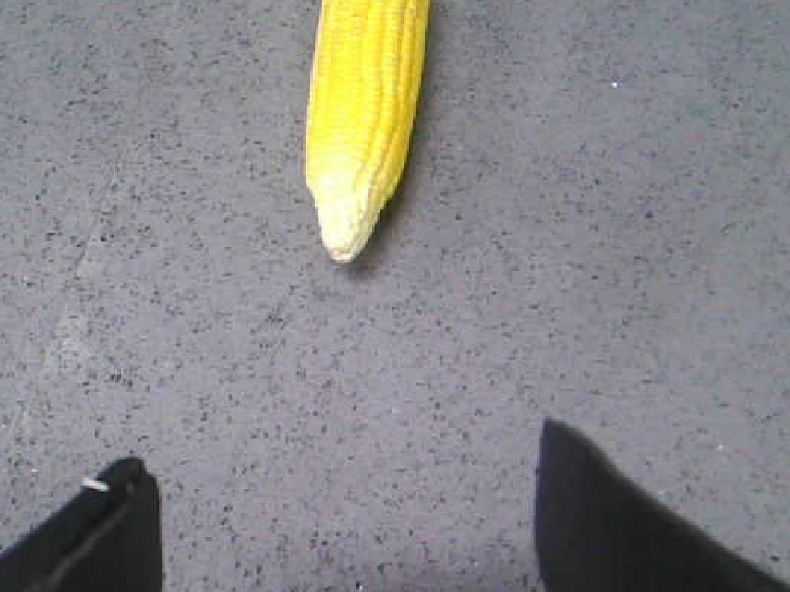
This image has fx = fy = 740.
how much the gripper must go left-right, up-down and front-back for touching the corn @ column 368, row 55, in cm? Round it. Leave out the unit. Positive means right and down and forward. [+1, -6, +23]
